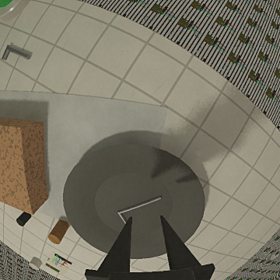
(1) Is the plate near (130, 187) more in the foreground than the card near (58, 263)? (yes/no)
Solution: Yes.
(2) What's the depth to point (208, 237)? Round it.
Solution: It's roughly 24 centimetres from the lens.
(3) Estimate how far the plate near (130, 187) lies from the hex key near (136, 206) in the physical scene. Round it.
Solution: They're about 3 centimetres apart.
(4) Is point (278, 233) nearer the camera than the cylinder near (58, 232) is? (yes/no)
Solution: No.
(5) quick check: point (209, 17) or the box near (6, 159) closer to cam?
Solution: It's the box near (6, 159).
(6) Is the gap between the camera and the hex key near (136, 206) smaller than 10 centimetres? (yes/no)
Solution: No.
